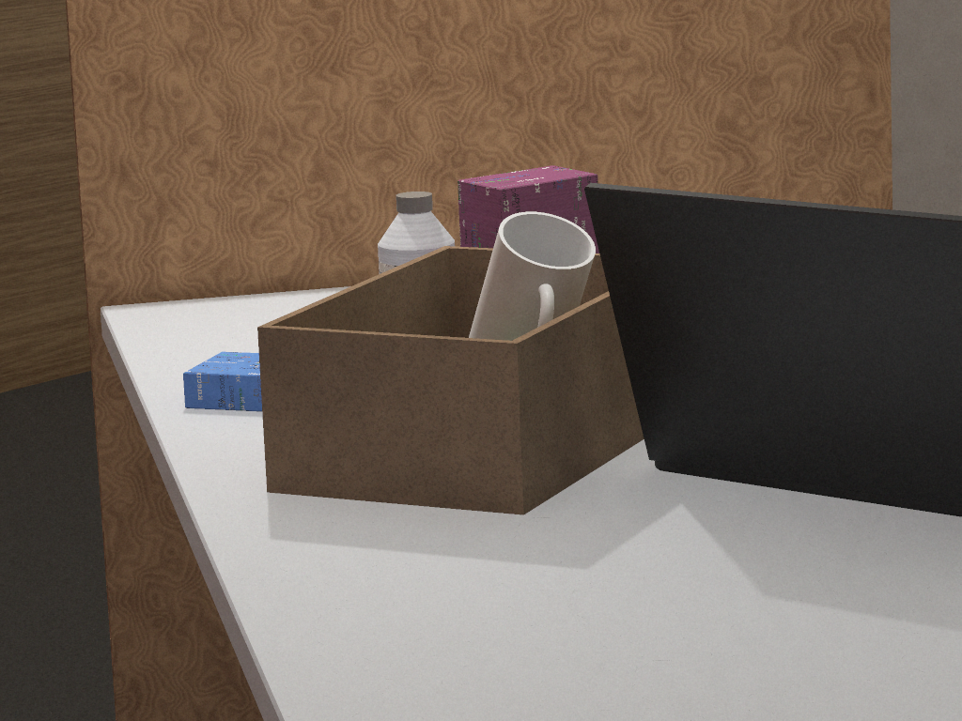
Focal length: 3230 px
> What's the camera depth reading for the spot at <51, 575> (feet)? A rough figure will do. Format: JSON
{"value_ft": 17}
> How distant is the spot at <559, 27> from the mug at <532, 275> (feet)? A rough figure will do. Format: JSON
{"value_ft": 2}
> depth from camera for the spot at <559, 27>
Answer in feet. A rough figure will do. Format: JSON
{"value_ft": 10}
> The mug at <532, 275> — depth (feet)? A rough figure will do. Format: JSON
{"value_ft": 8}
